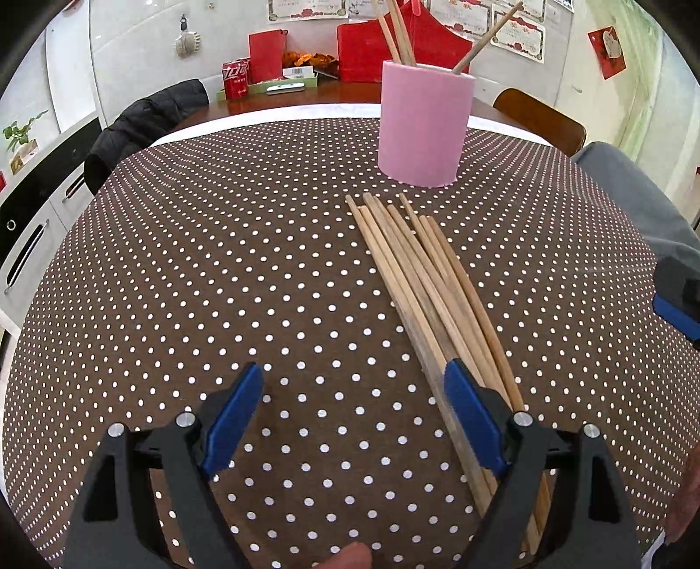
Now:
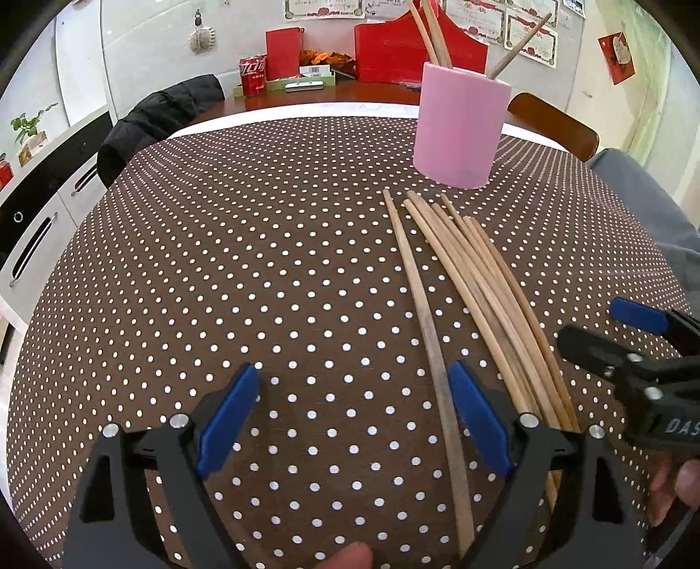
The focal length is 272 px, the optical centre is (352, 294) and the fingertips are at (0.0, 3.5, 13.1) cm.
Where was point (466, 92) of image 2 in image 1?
[426, 89]
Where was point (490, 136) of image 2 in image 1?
[454, 132]
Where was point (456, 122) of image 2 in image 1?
[416, 119]
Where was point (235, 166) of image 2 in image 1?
[208, 175]
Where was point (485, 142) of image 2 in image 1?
[449, 139]
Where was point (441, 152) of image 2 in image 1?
[403, 151]
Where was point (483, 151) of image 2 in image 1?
[447, 148]
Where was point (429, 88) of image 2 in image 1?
[390, 86]
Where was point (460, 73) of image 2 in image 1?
[421, 70]
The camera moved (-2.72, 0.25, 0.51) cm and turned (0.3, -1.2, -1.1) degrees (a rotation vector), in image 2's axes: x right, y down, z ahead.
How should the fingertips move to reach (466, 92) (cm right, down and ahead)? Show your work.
Same point in image 1: (426, 89)
Lens distortion: too large to triangulate
Depth ~ 15.3 cm
Right of the camera ~ 8.8 cm
Down from the camera ~ -15.6 cm
From the fingertips = (right, down, depth) - fingertips = (8.8, -15.6, 15.3) - (0.0, 3.5, 13.1) = (8.8, -19.1, 2.2) cm
Would closing now pinch that exact spot? no
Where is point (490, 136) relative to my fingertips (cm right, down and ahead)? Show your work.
Same point in image 1: (454, 132)
Lens distortion: too large to triangulate
Depth ~ 18.1 cm
Right of the camera ~ 11.8 cm
Down from the camera ~ -13.5 cm
From the fingertips = (right, down, depth) - fingertips = (11.8, -13.5, 18.1) - (0.0, 3.5, 13.1) = (11.8, -17.0, 5.0) cm
Would closing now pinch that exact spot? no
